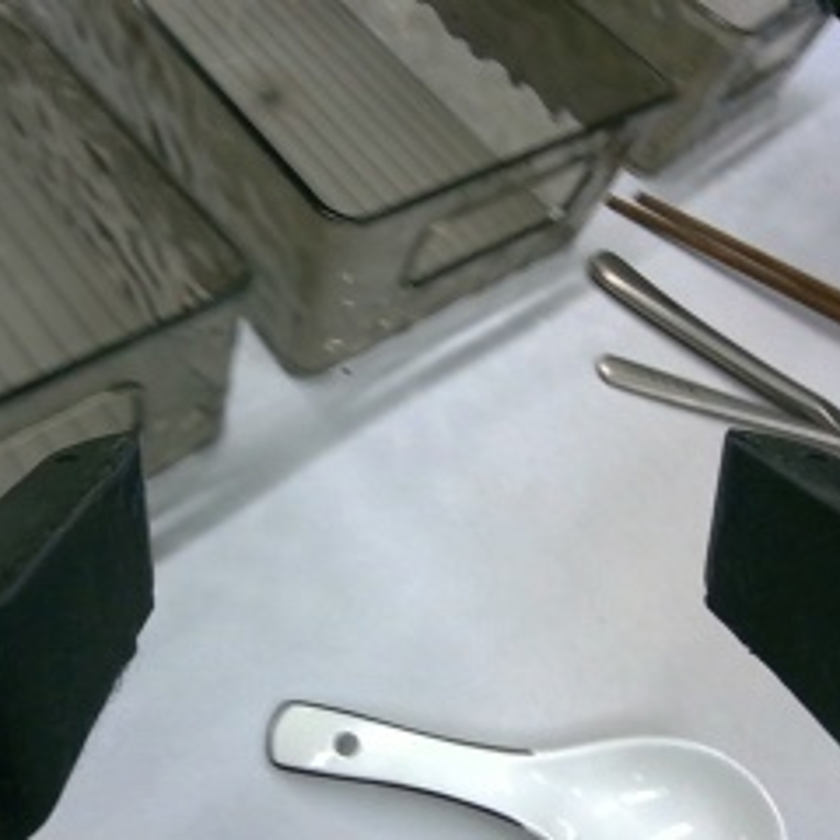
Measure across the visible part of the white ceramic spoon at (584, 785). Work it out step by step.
Physical span: about 13.5 cm
Edges: (268, 754), (776, 805)
Apparent span = sqrt((776 - 268)^2 + (805 - 754)^2) = 511 px
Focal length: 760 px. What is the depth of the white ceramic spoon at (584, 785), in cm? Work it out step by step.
Distance from the camera = focal length * physical span / apparent span = 760 * 13.5 / 511 = 20.1 cm
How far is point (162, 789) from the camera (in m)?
0.190
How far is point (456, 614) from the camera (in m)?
0.231
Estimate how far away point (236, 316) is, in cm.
18.6
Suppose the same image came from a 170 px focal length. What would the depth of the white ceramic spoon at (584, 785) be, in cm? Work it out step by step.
Distance from the camera = focal length * physical span / apparent span = 170 * 13.5 / 511 = 4.5 cm
